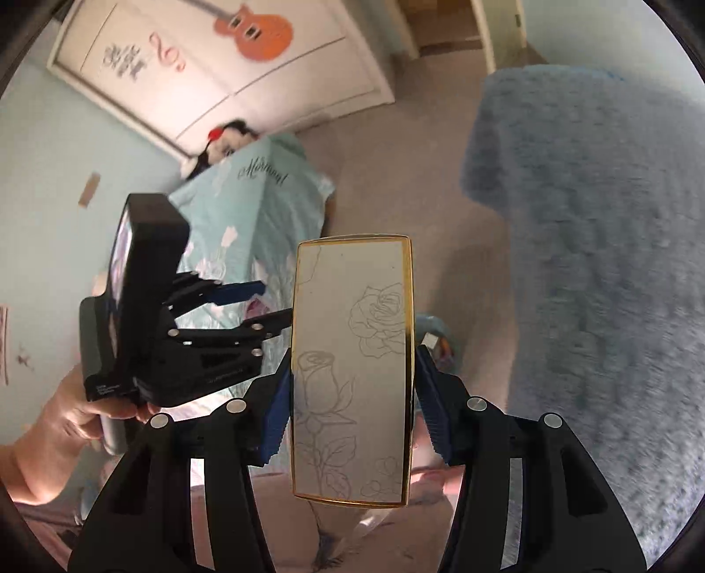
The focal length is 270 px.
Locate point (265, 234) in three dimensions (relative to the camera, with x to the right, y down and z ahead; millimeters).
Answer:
(-255, -155, 728)

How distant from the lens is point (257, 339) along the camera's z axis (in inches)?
6.19

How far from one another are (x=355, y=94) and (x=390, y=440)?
1613 millimetres

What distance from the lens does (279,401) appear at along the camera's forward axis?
0.297 ft

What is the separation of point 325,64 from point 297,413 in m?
1.544

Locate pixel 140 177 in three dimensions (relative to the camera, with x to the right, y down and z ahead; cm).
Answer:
(-164.8, -85.6, 145.6)

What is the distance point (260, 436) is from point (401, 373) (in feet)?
0.192

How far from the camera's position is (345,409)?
0.101 m

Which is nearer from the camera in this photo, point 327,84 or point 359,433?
point 359,433

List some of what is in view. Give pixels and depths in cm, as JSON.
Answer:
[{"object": "white box", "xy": [354, 382], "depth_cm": 10.4}]

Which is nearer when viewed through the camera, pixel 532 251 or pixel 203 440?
pixel 203 440

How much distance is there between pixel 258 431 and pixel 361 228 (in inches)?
39.35

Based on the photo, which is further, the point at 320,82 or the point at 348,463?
the point at 320,82

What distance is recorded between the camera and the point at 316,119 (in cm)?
140.7

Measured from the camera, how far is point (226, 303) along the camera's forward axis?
0.190 meters

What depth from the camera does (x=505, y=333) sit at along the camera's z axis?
714 millimetres

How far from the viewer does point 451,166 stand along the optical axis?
37.57 inches

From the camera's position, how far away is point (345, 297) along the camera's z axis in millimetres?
115
